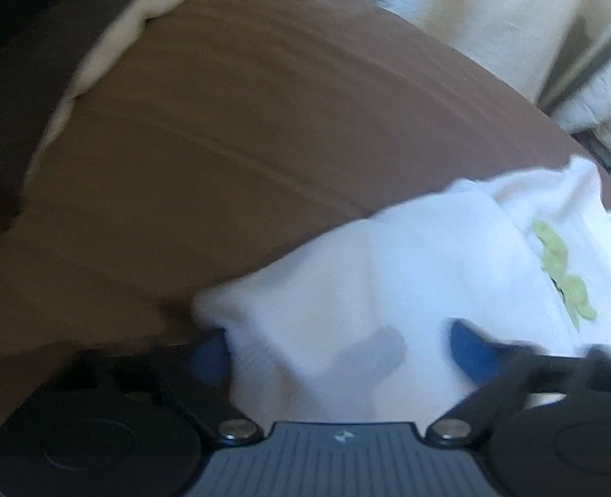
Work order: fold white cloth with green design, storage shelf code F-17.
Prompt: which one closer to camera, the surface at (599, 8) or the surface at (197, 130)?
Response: That's the surface at (197, 130).

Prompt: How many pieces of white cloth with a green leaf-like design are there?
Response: There is one white cloth with a green leaf-like design.

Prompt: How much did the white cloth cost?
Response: Can't tell from the photo

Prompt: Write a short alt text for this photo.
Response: Gripper above white cloth on brown surface

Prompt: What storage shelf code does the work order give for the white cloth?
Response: F-17

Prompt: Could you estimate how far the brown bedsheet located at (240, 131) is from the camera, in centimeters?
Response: That's 18.7 cm.

